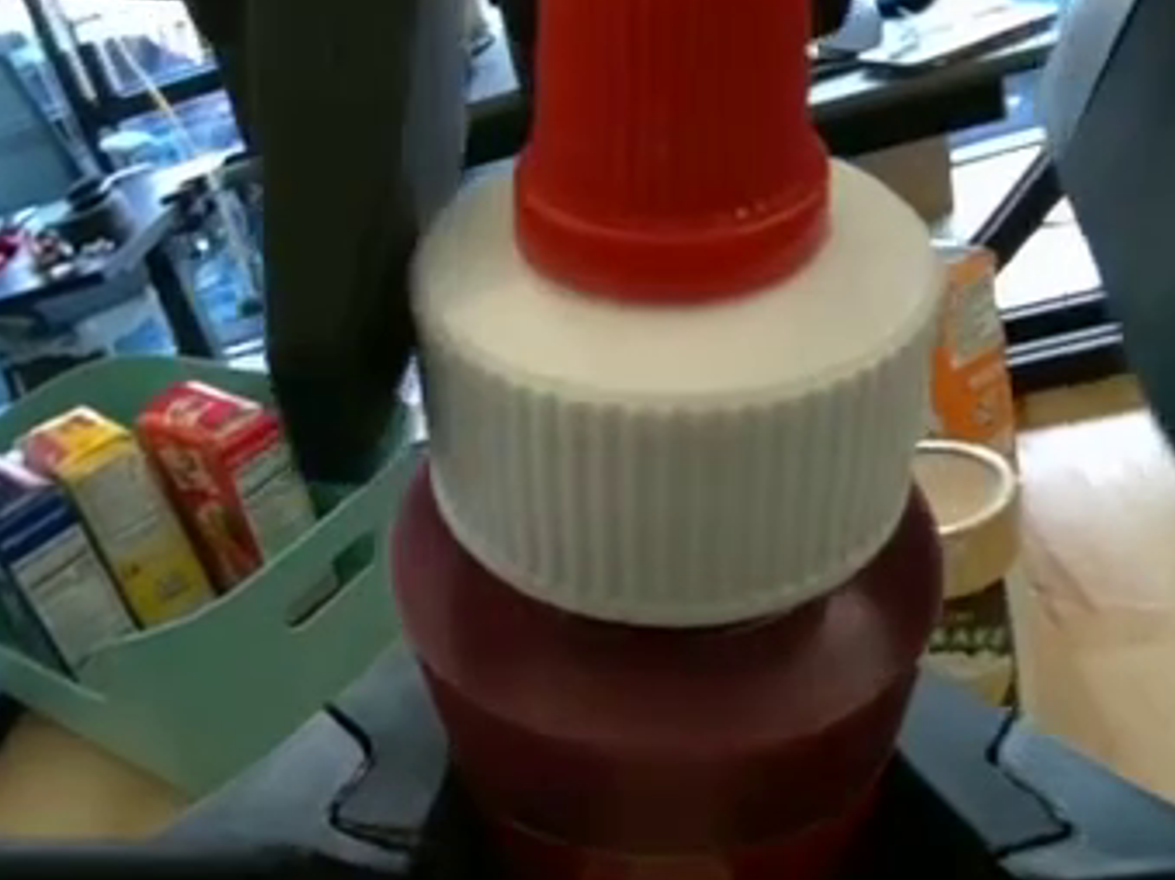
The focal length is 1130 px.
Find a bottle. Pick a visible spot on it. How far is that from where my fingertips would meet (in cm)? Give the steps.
Where the fingertips would meet: pixel (627, 622), depth ≈ 11.0 cm
Bottle: pixel (670, 583), depth ≈ 5.5 cm
Forward = object depth - fingertip depth = 5.5 - 11.0 = -5.5 cm
Right of the fingertips ≈ -0.3 cm
Down from the fingertips ≈ -1.1 cm
Straight-line distance = √(forward² + right² + down²) = √((-5.5)² + (-0.3)² + (-1.1)²) = 5.6 cm
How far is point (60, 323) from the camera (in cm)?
297.8
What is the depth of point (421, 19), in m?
0.063
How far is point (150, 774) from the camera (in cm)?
53.8
